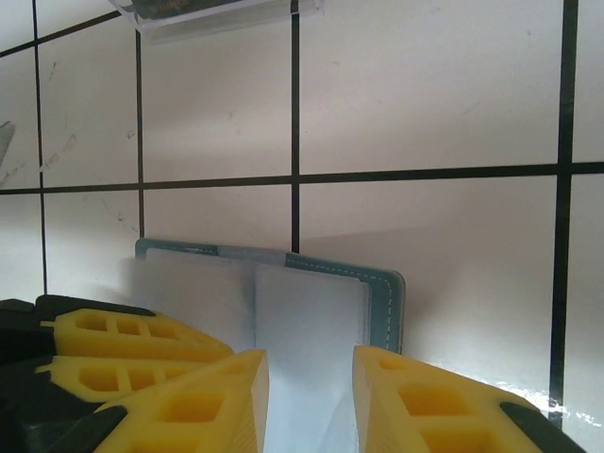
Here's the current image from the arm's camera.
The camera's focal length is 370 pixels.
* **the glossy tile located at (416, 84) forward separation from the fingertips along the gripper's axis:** 8 centimeters
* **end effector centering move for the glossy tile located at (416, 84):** 4 centimeters to the right, 6 centimeters up
